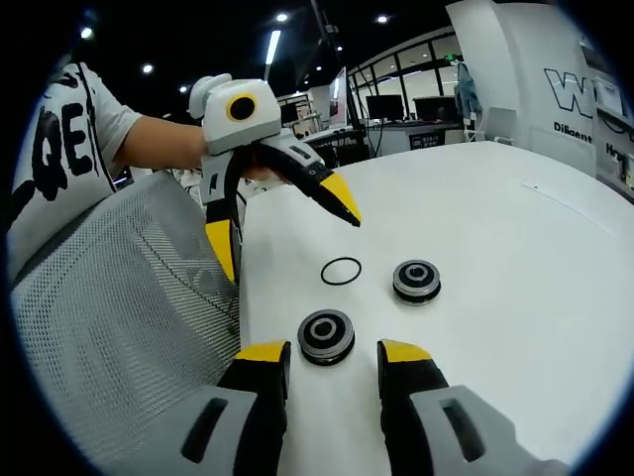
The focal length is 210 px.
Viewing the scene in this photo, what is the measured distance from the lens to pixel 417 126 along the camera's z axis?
1.72 m

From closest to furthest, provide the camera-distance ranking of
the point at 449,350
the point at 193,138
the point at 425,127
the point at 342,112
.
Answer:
the point at 449,350, the point at 193,138, the point at 342,112, the point at 425,127

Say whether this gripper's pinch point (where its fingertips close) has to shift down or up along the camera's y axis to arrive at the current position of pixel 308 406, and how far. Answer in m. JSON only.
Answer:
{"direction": "down", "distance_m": 0.048}

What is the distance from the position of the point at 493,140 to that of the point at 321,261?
239.9 cm

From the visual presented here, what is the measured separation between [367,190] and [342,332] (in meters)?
0.33

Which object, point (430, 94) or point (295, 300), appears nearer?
point (295, 300)

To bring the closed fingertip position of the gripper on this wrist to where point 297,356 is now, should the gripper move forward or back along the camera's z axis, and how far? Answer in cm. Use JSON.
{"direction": "forward", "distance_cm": 2.2}

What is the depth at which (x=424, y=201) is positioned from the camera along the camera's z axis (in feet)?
1.05

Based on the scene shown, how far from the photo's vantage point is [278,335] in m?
0.17

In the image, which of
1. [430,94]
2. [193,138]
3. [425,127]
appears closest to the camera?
[193,138]

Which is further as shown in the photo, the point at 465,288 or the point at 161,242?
the point at 161,242

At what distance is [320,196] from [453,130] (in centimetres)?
234.9

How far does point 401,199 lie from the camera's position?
343mm

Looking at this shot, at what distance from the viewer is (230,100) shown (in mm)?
133

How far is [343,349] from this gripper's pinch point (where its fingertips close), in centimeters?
1.5

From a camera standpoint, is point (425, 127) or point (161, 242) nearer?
point (161, 242)

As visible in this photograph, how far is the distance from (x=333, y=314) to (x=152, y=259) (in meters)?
0.19

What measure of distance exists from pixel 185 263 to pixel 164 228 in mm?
53

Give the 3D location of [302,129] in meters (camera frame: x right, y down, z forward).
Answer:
(-0.486, -2.241, 3.683)

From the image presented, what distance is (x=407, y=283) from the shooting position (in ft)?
0.54

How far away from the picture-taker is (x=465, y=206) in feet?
0.92

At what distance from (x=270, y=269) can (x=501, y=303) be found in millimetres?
258

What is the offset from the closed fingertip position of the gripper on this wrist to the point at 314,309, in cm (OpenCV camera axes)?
(-1.6, 0.0, 6.2)

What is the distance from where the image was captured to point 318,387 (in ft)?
0.40

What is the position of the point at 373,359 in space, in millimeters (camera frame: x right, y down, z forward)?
(34, 83, 132)

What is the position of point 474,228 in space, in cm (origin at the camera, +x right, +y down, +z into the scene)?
(19.4, -2.0, 22.8)

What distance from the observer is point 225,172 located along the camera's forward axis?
0.541 feet
